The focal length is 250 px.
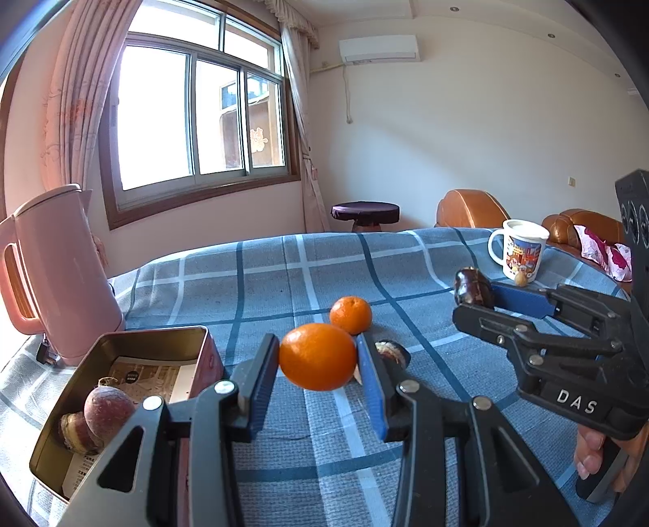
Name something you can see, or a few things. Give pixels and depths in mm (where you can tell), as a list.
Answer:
- printed mug (521, 253): 324 mm
- open tin box (60, 429)
- worktop (284, 276): 386 mm
- small dark fruit (390, 352)
- mottled purple-red fruit (108, 408)
- tangerine (317, 356): 109 mm

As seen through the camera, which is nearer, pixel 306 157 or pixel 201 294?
pixel 201 294

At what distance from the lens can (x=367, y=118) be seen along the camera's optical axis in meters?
2.103

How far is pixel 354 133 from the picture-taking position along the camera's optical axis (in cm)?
221.7

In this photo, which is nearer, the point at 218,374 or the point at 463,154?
the point at 218,374

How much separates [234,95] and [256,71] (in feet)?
1.153

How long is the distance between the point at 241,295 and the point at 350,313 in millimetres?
177

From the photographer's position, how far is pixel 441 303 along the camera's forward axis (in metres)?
0.314

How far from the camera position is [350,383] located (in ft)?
0.681

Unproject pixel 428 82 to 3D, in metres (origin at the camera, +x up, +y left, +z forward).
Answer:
(1.916, -1.094, 1.691)

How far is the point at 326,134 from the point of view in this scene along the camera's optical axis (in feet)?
7.561

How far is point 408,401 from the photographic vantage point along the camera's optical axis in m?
0.069

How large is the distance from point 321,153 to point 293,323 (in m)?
2.518

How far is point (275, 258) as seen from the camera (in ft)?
1.308

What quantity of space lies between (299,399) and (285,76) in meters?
2.606

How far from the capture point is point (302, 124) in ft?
6.613

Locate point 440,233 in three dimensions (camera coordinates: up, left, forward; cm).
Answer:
(8.4, -23.5, 42.8)

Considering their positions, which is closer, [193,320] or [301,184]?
[193,320]
